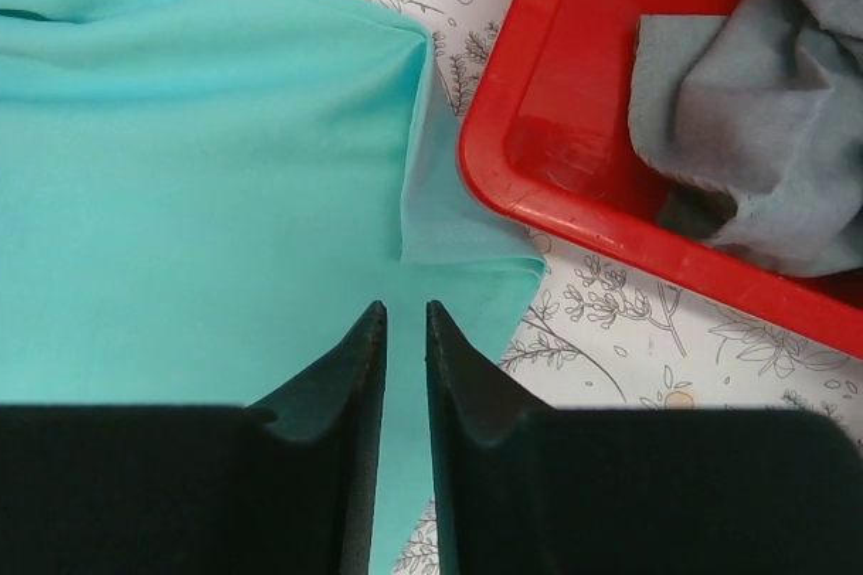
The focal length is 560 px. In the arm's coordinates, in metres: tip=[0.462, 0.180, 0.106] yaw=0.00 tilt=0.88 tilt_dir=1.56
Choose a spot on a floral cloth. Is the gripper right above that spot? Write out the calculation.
Floral cloth: pixel (610, 334)
Going straight down, the gripper lands at: (404, 287)
Error right in the image ~ 0.090 m
Error up in the image ~ -0.021 m
Image right, in the arm's axes = (cos(yaw), sin(yaw)) = (cos(0.00), sin(0.00)) = (1.000, 0.000)
Image up, in the arm's axes = (-sin(yaw), cos(yaw)) = (0.000, 1.000)
Move = error right * image right + error up * image up = 0.090 * (1.000, 0.000) + (-0.021) * (0.000, 1.000) = (0.090, -0.021) m
Target = tip + move = (0.462, 0.180) + (0.090, -0.021) = (0.552, 0.159) m
Length of the move = sqrt(0.090**2 + (-0.021)**2) = 0.092 m
Lined up (within 0.02 m)? 0.092 >= 0.02, so no
